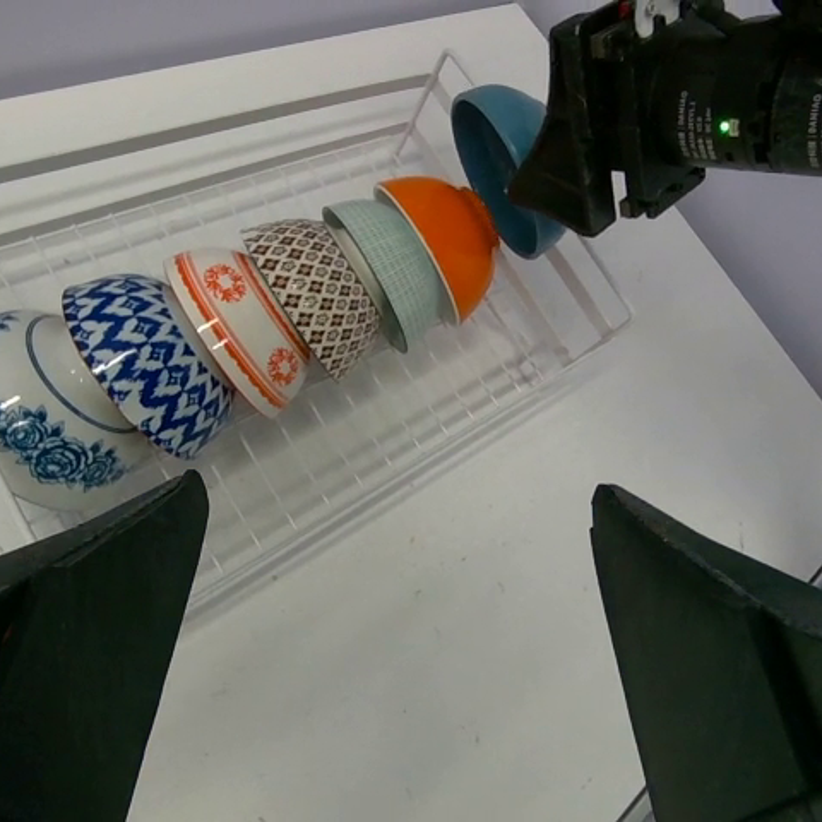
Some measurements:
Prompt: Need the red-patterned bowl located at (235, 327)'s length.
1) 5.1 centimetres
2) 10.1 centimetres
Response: 2) 10.1 centimetres

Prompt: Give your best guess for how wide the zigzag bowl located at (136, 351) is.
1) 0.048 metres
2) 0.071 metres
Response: 1) 0.048 metres

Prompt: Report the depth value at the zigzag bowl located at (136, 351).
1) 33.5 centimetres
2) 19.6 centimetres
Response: 1) 33.5 centimetres

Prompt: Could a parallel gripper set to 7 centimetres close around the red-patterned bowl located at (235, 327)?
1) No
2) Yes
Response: 2) Yes

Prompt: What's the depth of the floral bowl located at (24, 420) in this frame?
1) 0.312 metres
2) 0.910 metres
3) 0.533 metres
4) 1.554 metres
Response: 1) 0.312 metres

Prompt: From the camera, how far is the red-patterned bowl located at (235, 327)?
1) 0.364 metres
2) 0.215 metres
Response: 1) 0.364 metres

